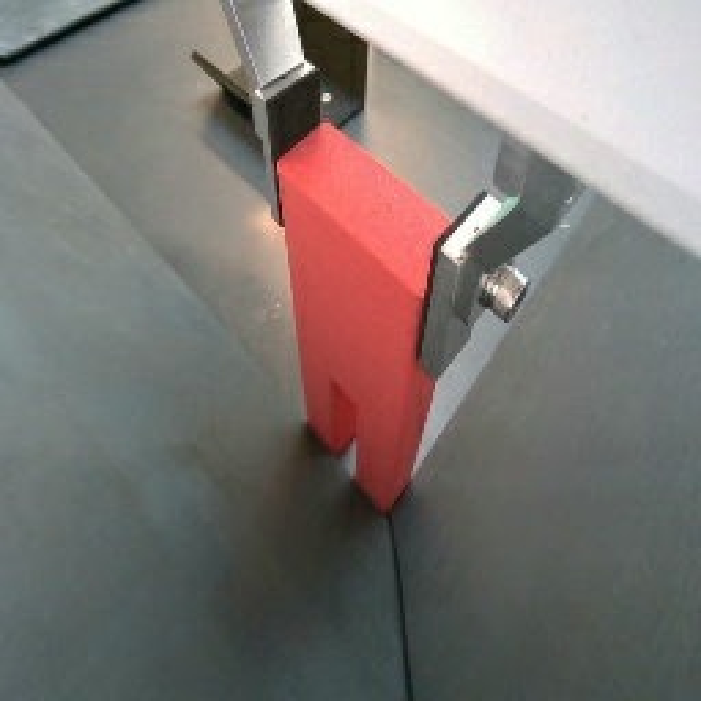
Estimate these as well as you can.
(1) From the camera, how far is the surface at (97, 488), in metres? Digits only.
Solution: 0.142
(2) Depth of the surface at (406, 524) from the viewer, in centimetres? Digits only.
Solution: 22.1
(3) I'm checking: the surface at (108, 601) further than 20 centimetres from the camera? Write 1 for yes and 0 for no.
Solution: 0
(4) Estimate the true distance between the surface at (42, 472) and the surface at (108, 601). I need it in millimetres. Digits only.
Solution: 42
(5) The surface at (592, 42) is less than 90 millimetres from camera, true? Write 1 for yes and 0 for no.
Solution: 1
